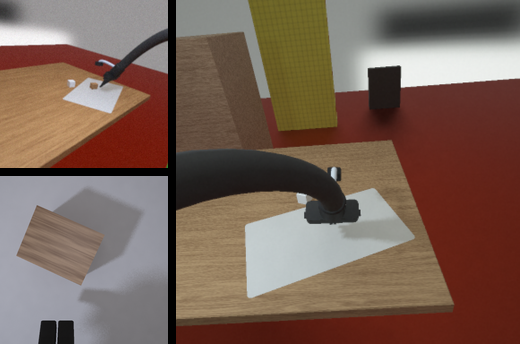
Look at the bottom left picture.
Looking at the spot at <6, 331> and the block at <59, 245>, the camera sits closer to the block at <59, 245>.
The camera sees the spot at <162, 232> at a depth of 0.134 m.
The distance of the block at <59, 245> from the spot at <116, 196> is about 0.055 m.
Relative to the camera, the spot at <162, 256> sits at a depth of 0.135 m.
